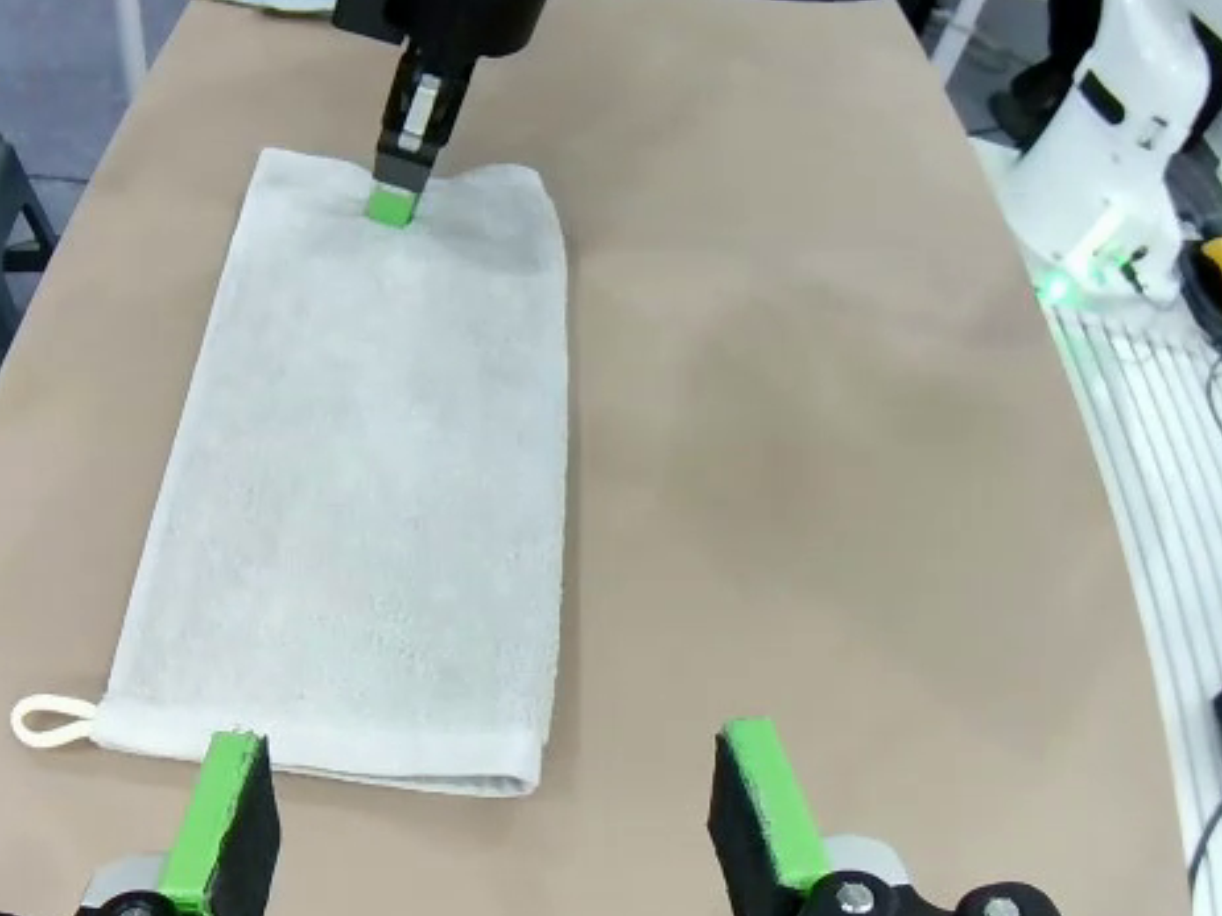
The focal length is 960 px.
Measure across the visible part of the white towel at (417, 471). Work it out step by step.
Actual size ≈ 17.8 cm
Endpoints: (174, 441), (562, 489)
Apparent size = √((562 − 174)² + (489 − 441)²) = 391 px
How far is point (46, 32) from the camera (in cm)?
206.0
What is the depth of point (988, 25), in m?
2.618
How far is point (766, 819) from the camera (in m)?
0.116
